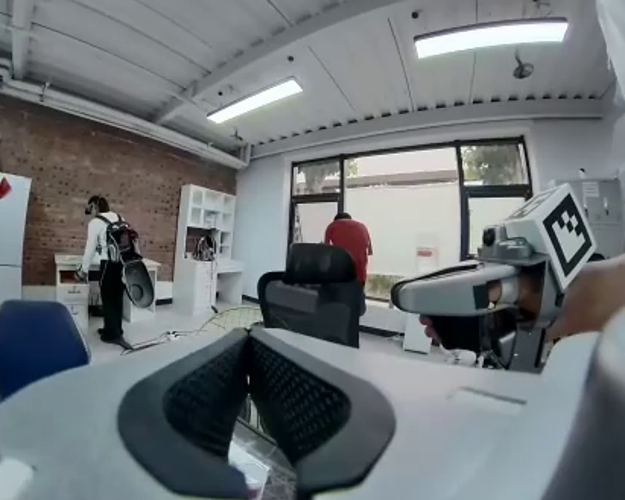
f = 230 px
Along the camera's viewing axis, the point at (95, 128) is 5.9 ft out.
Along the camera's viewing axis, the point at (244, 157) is 13.0 ft out.
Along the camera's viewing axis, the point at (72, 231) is 5.9 ft out.
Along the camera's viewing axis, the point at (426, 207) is 10.6 ft out.
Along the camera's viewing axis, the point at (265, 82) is 7.1 ft out.
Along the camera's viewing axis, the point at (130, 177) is 7.8 ft out.
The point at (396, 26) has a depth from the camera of 4.7 ft.
